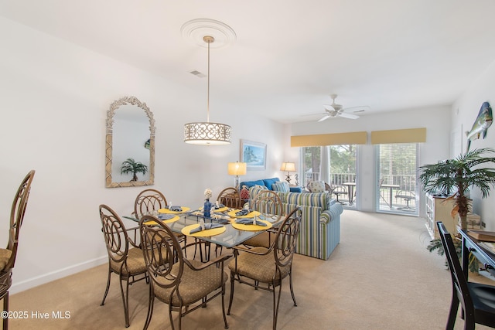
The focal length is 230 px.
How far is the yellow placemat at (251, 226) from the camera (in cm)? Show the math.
Edges: (231, 226), (272, 225)
Real size ≈ 39.1 cm
Apparent size = √((272 - 231)² + (226 - 225)²) = 41 px
Distance from the camera = focal length × real size / apparent size = 230 × 39.1 / 41 = 219.3 cm
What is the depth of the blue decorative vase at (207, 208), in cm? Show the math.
Edges: (208, 199), (206, 218)
Real size ≈ 21.8 cm
Apparent size = √((208 - 206)² + (218 - 199)²) = 19 px
Distance from the camera = focal length × real size / apparent size = 230 × 21.8 / 19 = 263.9 cm
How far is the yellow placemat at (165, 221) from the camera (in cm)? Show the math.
Edges: (144, 223), (179, 216)
Real size ≈ 38.5 cm
Apparent size = √((179 - 144)² + (223 - 216)²) = 36 px
Distance from the camera = focal length × real size / apparent size = 230 × 38.5 / 36 = 246.0 cm
